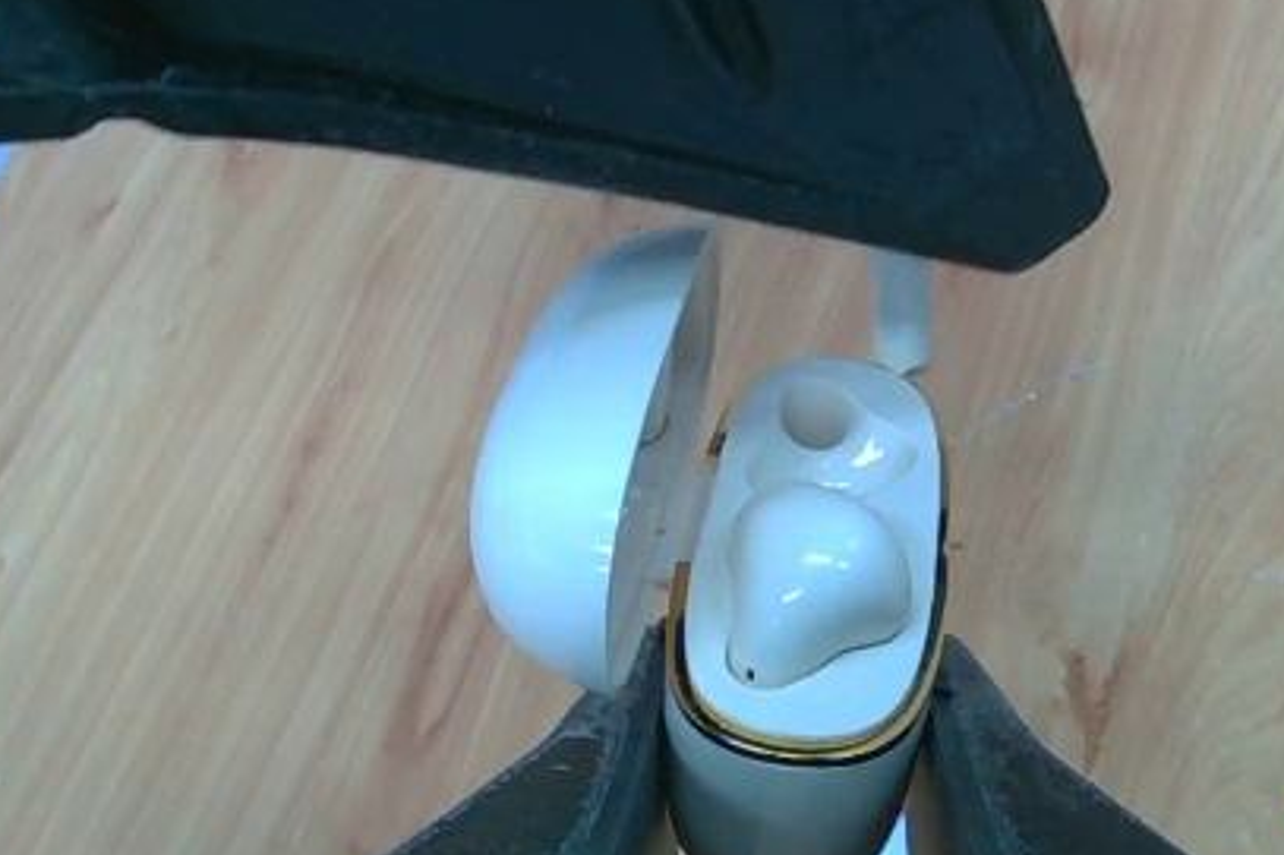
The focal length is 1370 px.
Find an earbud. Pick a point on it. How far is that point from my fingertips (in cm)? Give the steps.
Where the fingertips would meet: pixel (803, 655), depth ~ 14.9 cm
Earbud: pixel (815, 553), depth ~ 10.8 cm
Ahead = object depth - fingertip depth = 10.8 - 14.9 = -4.1 cm
Right of the fingertips ~ 0.1 cm
Down from the fingertips ~ -1.3 cm
Straight-line distance = sqrt(ahead**2 + right**2 + down**2) = sqrt((-4.1)**2 + 0.1**2 + (-1.3)**2) = 4.3 cm
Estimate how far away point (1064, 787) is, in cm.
10.1
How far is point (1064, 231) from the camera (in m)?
0.126
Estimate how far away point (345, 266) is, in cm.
42.3
